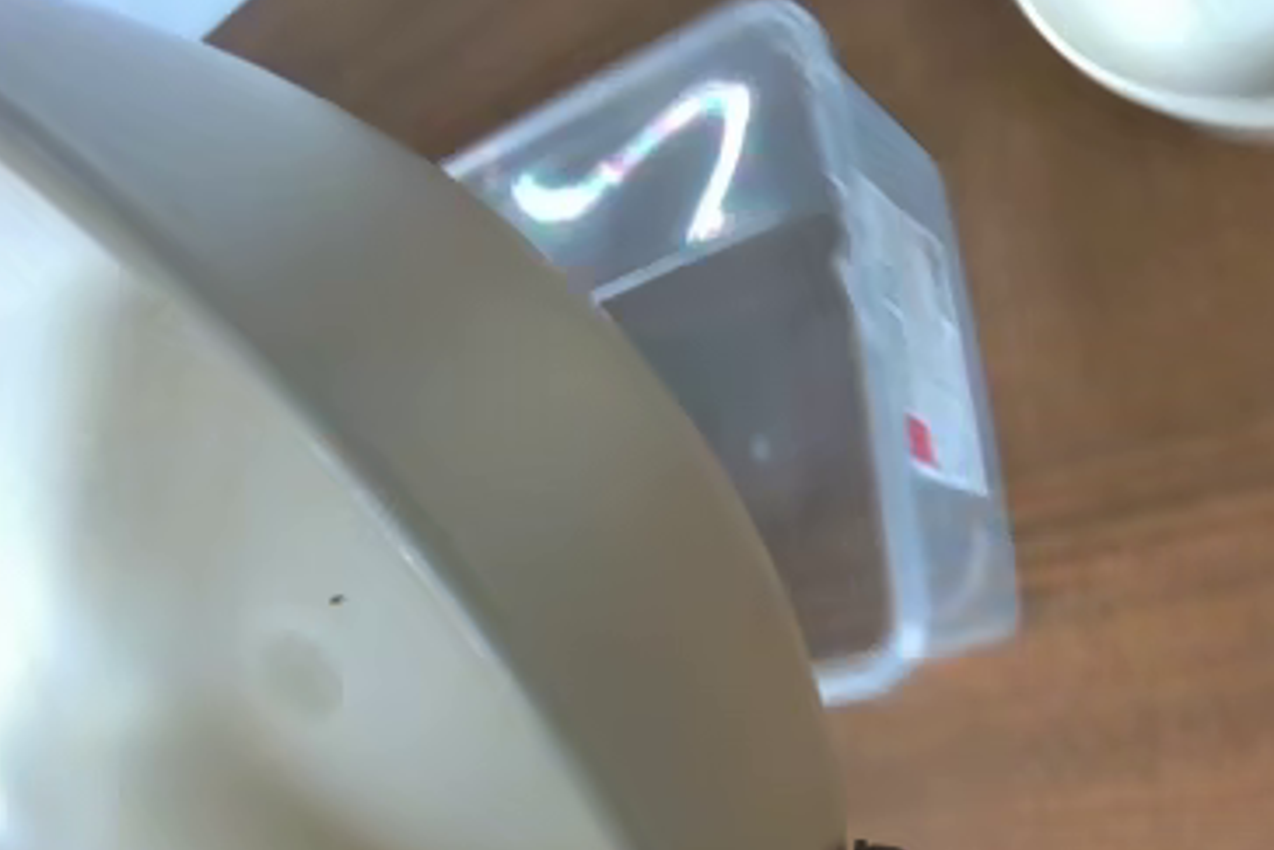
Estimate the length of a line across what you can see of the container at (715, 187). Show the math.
Physical size ≈ 19.6 cm
Edges: (618, 63), (1013, 620)
Size in pixels = √((1013 - 618)² + (620 - 63)²) = 683 px
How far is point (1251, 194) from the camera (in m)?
0.325
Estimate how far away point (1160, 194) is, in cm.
33.9
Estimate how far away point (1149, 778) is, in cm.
32.9
